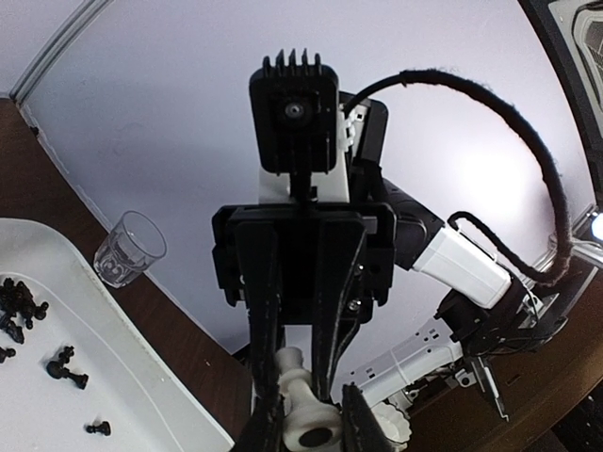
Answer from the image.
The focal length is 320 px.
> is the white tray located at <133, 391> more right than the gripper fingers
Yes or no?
no
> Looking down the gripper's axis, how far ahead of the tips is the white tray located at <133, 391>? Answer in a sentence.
In the pointing direction, the distance still to close between the jaws and the white tray located at <133, 391> is 4.7 in.
